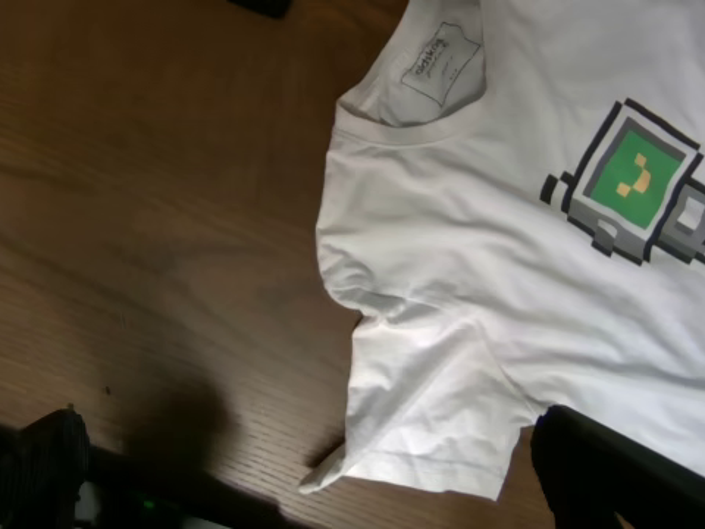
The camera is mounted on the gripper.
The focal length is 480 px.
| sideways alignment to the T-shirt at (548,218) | Right by 17.8 centimetres. |
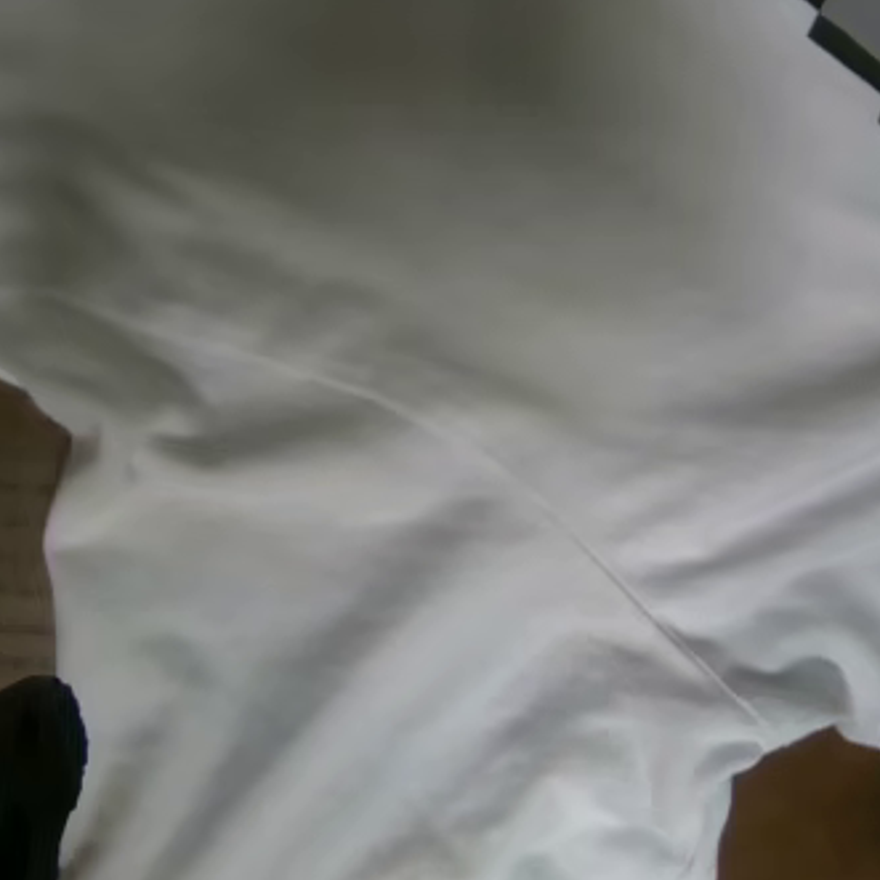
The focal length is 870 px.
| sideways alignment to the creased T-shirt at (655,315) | Right by 3.8 centimetres. |
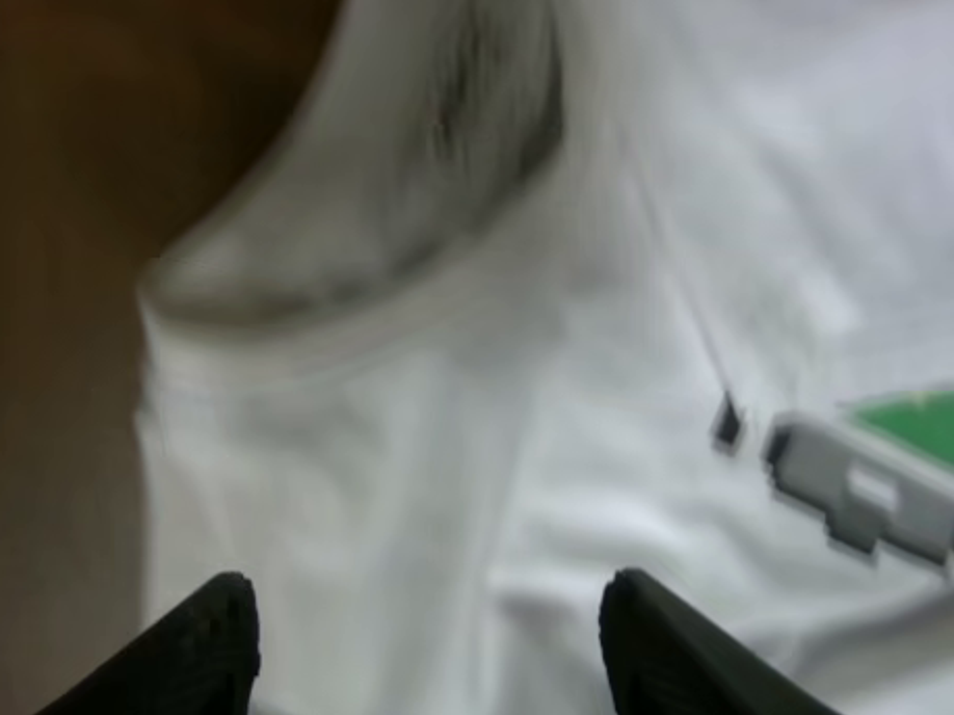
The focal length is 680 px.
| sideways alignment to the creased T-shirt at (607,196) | Right by 4.8 centimetres. |
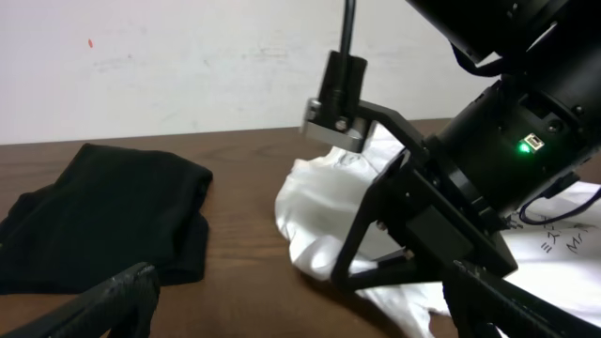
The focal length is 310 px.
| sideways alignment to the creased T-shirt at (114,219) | Left by 20.4 centimetres. |
